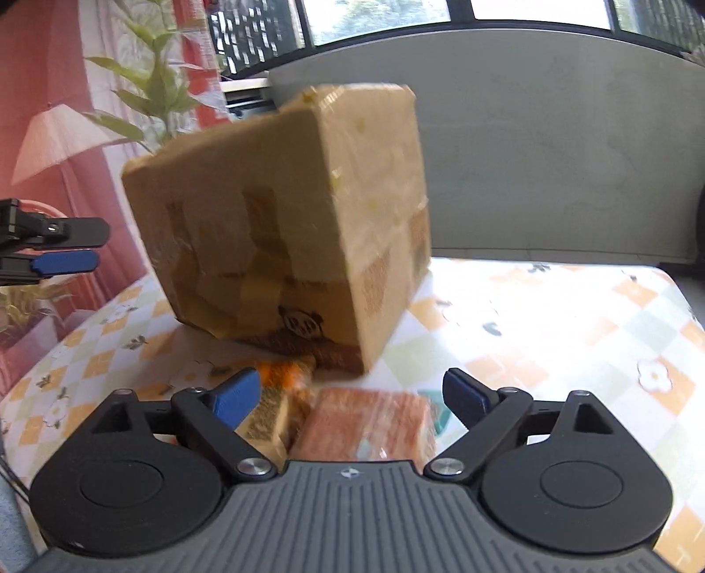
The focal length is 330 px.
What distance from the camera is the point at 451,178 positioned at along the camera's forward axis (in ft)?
4.271

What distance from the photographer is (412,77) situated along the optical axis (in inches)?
43.63

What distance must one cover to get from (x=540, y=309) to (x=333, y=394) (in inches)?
9.23

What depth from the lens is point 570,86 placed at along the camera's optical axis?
88.3cm

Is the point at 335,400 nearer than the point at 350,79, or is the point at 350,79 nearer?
the point at 335,400

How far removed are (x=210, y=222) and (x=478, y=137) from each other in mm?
1248

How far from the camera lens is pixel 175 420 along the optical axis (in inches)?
3.11

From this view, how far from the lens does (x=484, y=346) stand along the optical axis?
0.923ft

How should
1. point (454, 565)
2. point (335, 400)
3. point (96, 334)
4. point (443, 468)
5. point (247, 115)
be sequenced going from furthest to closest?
point (247, 115), point (96, 334), point (335, 400), point (443, 468), point (454, 565)

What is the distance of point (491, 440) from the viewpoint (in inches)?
2.55

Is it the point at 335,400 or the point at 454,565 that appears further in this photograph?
the point at 335,400

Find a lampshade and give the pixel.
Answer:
[57,141]

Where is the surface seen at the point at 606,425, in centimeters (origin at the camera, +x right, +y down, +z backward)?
(6.7, 3.5, -6.2)

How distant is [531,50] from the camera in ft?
2.841

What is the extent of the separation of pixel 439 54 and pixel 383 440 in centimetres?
136.6

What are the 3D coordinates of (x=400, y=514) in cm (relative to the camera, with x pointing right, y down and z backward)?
(0.8, 3.6, -4.5)

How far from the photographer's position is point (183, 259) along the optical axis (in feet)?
0.978

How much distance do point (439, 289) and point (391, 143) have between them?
0.183 m
